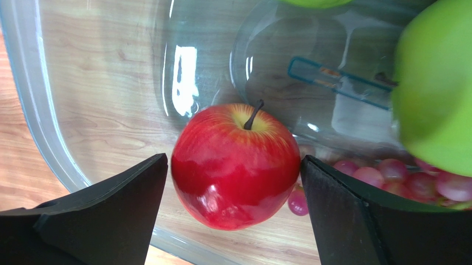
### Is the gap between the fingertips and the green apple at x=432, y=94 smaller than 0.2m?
Yep

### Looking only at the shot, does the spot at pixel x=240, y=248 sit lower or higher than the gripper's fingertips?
Lower

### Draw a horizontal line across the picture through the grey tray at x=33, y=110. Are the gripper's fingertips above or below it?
Below

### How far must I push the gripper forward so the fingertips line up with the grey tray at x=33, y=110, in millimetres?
85mm

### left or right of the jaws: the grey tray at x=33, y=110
Left

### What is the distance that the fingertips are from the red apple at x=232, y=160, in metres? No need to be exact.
0.03m

